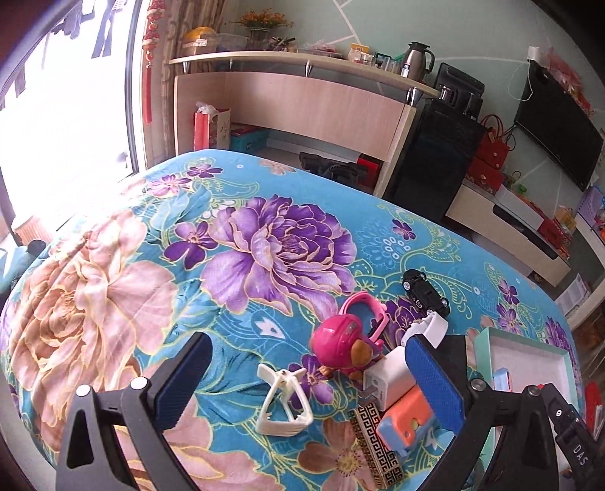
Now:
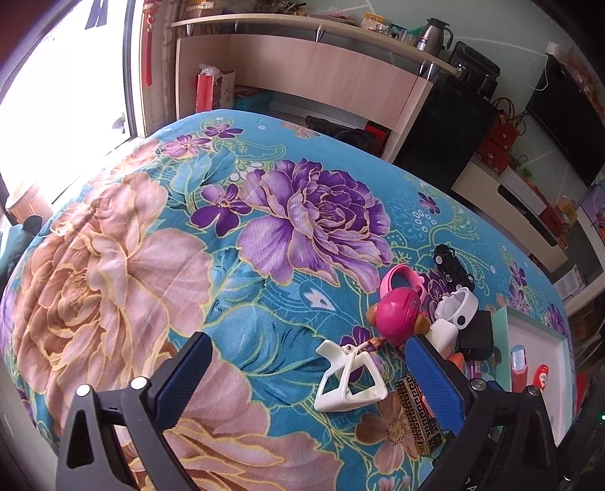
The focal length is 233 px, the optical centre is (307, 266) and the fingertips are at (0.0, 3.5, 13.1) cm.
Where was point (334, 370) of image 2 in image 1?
[273, 394]
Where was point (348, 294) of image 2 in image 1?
[301, 323]
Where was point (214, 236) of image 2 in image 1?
[182, 268]
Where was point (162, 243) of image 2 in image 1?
[137, 273]
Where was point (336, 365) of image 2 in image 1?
[273, 389]
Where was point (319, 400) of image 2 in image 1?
[259, 422]
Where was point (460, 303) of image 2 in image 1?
[426, 329]
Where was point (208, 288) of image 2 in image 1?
[170, 313]
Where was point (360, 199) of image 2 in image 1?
[326, 231]
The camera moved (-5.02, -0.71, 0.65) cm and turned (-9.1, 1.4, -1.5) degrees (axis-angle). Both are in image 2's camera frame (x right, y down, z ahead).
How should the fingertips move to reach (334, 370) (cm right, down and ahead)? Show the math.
Same point in image 1: (273, 394)
Lens distortion: too large to triangulate
Depth by eye ≈ 15.1 cm
Right of the camera ≈ 1.9 cm
Down from the camera ≈ 7.3 cm
From the fingertips = (right, down, depth) − fingertips = (1.9, 7.3, 15.1) − (0.0, 3.5, 13.1) = (1.9, 3.8, 2.0) cm
Between the fingers? no
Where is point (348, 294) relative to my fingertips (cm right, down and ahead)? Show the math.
Same point in image 1: (301, 323)
Lens distortion: small
Corrected for the turn = (301, 323) rotated by (9.1, -1.4, 1.5) degrees = (295, 285)
Disparity in x = 295 − 348 = -53 px
Pixels from centre = 295 − 307 = -12 px
Depth = (focal length × move right − pixels from centre × move ahead) ÷ disparity = (233 × (-5.02) − (-12) × 0.65) ÷ (-53) = (-1169.66 − (-7.8)) ÷ (-53) = -1161.86 ÷ (-53) = 21.9 cm
Right of the camera ≈ 4.0 cm
Down from the camera ≈ 2.7 cm
From the fingertips = (right, down, depth) − fingertips = (4.0, 2.7, 21.9) − (0.0, 3.5, 13.1) = (4.0, -0.8, 8.8) cm
Between the fingers? no
